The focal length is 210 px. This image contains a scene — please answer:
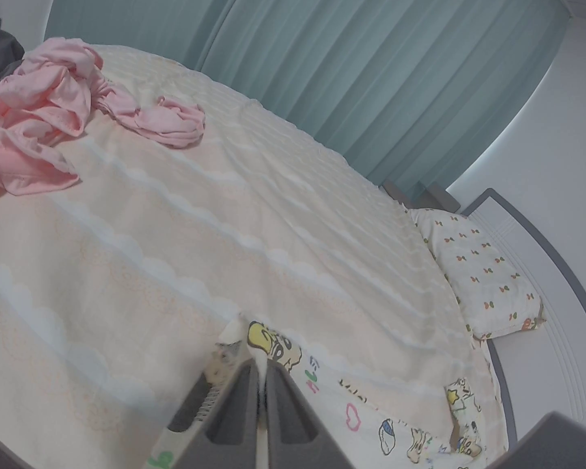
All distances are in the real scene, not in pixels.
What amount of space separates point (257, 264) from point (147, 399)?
133 millimetres

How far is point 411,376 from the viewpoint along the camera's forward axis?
0.679 ft

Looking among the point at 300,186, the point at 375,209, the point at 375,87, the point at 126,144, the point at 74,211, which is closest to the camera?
the point at 74,211

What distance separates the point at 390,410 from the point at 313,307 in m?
0.132

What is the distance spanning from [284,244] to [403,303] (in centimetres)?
23.8

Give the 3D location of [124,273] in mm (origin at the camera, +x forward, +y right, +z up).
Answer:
(109, -109, -24)

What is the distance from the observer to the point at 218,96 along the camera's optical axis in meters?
0.557

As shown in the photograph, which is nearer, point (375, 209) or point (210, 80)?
point (375, 209)

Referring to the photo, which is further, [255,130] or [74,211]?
[255,130]

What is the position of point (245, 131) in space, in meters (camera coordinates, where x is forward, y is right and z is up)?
(0.421, -0.096, 0.221)

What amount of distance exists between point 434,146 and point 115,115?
1.567m

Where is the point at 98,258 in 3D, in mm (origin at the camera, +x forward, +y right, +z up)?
(102, -127, -14)

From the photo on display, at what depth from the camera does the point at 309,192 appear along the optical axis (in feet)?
1.274

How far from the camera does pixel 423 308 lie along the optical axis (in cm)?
36.1

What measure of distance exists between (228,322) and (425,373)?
0.277 m

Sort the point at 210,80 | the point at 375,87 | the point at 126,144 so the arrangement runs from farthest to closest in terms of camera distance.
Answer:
the point at 375,87 → the point at 210,80 → the point at 126,144

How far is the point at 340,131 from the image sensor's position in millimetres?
1135

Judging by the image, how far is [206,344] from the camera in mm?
113

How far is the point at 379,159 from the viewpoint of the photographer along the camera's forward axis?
1.215 metres

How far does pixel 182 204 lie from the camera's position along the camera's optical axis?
18.3 centimetres

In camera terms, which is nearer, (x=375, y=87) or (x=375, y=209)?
(x=375, y=209)

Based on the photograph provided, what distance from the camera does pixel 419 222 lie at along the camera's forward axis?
895 millimetres

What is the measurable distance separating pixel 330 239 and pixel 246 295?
18.1cm
